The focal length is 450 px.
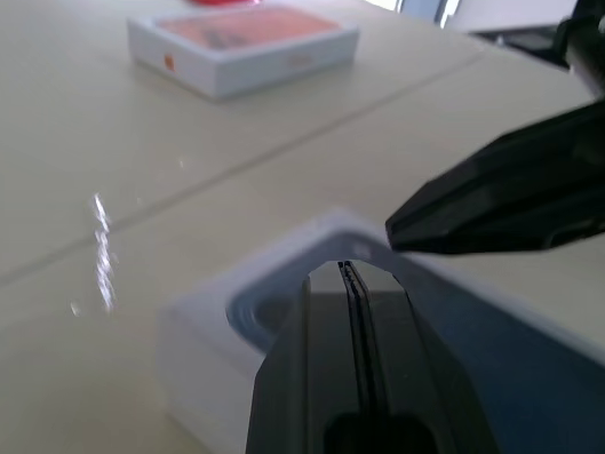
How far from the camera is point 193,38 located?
31.8 centimetres

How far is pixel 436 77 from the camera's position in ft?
1.471

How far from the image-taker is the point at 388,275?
0.282 ft

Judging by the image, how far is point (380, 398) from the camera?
0.195 ft

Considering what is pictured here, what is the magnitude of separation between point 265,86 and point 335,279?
0.293m

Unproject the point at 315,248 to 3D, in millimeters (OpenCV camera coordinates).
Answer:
(4, 8, 165)

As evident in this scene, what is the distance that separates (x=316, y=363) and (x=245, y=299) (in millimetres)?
85

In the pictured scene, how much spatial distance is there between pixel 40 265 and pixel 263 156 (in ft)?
0.443

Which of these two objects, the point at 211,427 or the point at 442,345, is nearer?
the point at 442,345

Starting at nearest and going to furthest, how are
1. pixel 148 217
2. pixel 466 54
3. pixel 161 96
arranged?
pixel 148 217 → pixel 161 96 → pixel 466 54

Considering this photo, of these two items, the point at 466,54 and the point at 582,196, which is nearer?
the point at 582,196

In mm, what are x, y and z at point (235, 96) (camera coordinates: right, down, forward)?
(-49, -93, 324)

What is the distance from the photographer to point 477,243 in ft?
0.414

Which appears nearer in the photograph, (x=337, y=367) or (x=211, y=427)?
(x=337, y=367)

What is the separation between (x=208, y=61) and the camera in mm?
301

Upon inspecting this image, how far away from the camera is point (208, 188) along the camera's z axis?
230mm

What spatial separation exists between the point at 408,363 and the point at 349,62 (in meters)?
0.412

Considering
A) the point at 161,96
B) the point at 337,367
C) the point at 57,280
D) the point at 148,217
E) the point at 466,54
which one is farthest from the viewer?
the point at 466,54

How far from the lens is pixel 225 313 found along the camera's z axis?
130 mm

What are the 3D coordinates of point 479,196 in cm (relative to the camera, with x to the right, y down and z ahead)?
(4.9, -0.8, 12.5)

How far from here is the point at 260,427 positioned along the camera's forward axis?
60 millimetres

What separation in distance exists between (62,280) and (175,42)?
0.203 m

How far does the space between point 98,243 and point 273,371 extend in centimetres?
14.6
